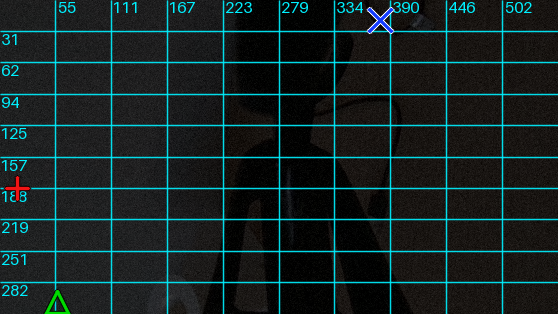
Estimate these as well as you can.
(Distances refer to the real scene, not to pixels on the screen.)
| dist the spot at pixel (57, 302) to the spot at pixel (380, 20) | 14.2 inches |
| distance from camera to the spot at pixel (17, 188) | 15.6 inches |
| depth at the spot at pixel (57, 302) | 16.4 inches |
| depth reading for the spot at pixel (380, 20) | 16.9 inches |
